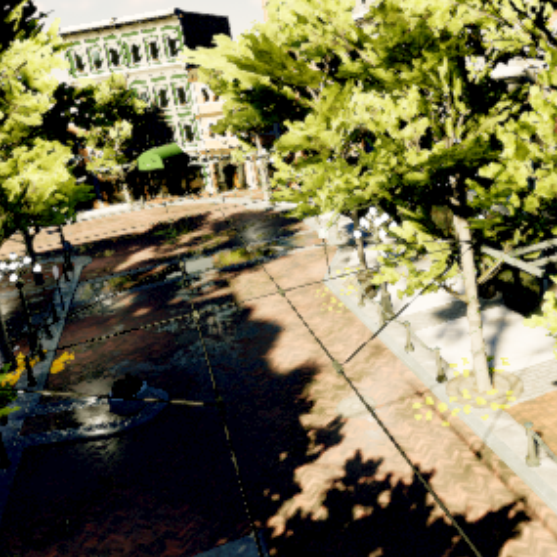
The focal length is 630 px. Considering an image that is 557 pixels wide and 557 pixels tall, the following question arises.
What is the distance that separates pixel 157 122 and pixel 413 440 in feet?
133

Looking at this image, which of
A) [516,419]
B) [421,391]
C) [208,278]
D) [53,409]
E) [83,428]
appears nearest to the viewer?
[516,419]

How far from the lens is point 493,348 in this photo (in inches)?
679

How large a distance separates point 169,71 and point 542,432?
137 feet

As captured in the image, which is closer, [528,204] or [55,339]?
[528,204]

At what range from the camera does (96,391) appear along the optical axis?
20270 millimetres

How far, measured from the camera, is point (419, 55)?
38.8 feet

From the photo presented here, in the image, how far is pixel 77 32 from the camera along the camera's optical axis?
48.6 m

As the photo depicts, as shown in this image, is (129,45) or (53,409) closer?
(53,409)

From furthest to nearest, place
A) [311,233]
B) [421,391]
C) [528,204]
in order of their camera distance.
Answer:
[311,233], [421,391], [528,204]

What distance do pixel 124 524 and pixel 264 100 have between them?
13.5 m

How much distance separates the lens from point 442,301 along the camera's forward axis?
2094 centimetres

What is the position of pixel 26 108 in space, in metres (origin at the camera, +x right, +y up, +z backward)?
(-7.27, 5.11, -18.73)

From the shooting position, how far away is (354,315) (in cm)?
2172

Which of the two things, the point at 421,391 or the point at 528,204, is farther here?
the point at 421,391

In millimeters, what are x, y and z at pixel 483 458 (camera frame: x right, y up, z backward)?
(4318, -3590, -13420)

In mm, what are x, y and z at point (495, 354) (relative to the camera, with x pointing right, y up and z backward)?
(5917, -1956, -16942)

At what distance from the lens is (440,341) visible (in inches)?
722

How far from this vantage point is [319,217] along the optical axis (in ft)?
116

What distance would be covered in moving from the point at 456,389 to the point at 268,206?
88.3ft

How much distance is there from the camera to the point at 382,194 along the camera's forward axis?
1301 centimetres

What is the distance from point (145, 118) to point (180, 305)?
28379 mm

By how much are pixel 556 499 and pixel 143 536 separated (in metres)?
7.84
